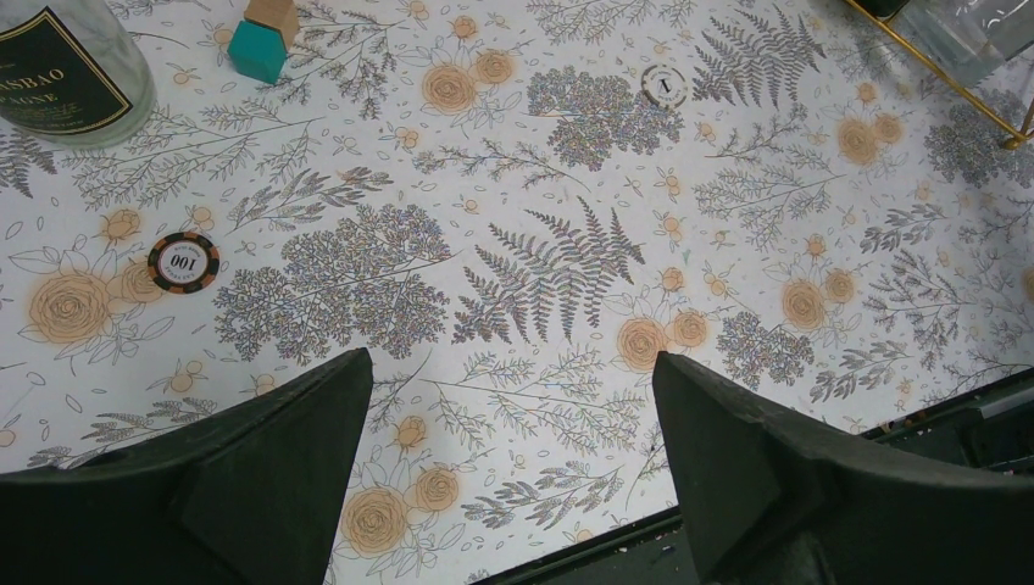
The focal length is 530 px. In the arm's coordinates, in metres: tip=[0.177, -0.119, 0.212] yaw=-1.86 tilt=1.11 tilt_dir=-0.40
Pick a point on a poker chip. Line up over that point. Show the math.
Poker chip: at (184, 255)
Where the gripper would land: (446, 394)
Offset right in the image ≈ -0.166 m
Offset up in the image ≈ 0.081 m
Image right, in the arm's axes = (cos(yaw), sin(yaw)) = (cos(-1.86), sin(-1.86)) = (-0.285, -0.958)
Image up, in the arm's axes = (-sin(yaw), cos(yaw)) = (0.958, -0.285)
Move = offset right · image right + offset up · image up = -0.166 · (-0.285, -0.958) + 0.081 · (0.958, -0.285) = (0.125, 0.136) m
New position = tip + move = (0.177, -0.119) + (0.125, 0.136) = (0.302, 0.017) m
Distance to move = √(0.125² + 0.136²) = 0.185 m
Lined up to begin with (within 0.02 m)? 0.185 ≥ 0.02, so no
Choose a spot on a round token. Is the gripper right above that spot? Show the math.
Round token: at (666, 88)
Where the gripper would land: (446, 394)
Offset right in the image ≈ 0.170 m
Offset up in the image ≈ 0.250 m
Image right, in the arm's axes = (cos(yaw), sin(yaw)) = (cos(-1.86), sin(-1.86)) = (-0.285, -0.958)
Image up, in the arm's axes = (-sin(yaw), cos(yaw)) = (0.958, -0.285)
Move = offset right · image right + offset up · image up = 0.170 · (-0.285, -0.958) + 0.250 · (0.958, -0.285) = (0.191, -0.234) m
New position = tip + move = (0.177, -0.119) + (0.191, -0.234) = (0.368, -0.353) m
Distance to move = √(0.191² + (-0.234)²) = 0.302 m
Lined up (within 0.02 m)? 0.302 ≥ 0.02, so no
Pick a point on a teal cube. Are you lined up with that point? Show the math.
Teal cube: at (256, 49)
Where the gripper would land: (446, 394)
Offset right in the image ≈ -0.134 m
Offset up in the image ≈ 0.217 m
Image right, in the arm's axes = (cos(yaw), sin(yaw)) = (cos(-1.86), sin(-1.86)) = (-0.285, -0.958)
Image up, in the arm's axes = (-sin(yaw), cos(yaw)) = (0.958, -0.285)
Move = offset right · image right + offset up · image up = -0.134 · (-0.285, -0.958) + 0.217 · (0.958, -0.285) = (0.246, 0.067) m
New position = tip + move = (0.177, -0.119) + (0.246, 0.067) = (0.423, -0.052) m
Distance to move = √(0.246² + 0.067²) = 0.255 m
Lined up (within 0.02 m)? 0.255 ≥ 0.02, so no
